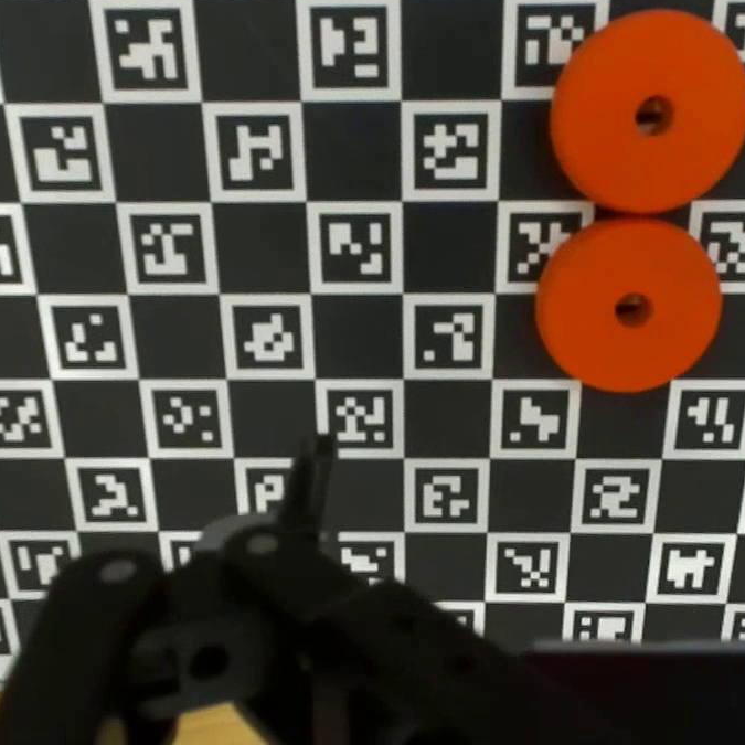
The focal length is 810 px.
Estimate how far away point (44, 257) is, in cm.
17.4
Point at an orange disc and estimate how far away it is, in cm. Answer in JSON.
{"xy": [649, 117], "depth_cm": 16.1}
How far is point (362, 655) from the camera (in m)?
0.086
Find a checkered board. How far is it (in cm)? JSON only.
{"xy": [139, 205], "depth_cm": 17.0}
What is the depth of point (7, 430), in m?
0.188
